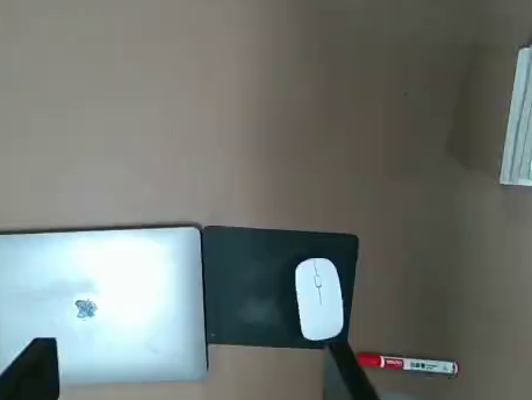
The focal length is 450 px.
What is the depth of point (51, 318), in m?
0.592
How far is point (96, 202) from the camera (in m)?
0.581
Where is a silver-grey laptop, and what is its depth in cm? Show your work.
Position in the image: (116, 294)
Edges: (83, 232), (89, 383)
Size in pixels = √((89 − 83)² + (383 − 232)²) = 151 px
Actual size ≈ 20.8 cm
Depth = focal length × actual size ÷ size in pixels = 450 × 20.8 ÷ 151 = 62.0 cm
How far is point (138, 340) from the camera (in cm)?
59.9
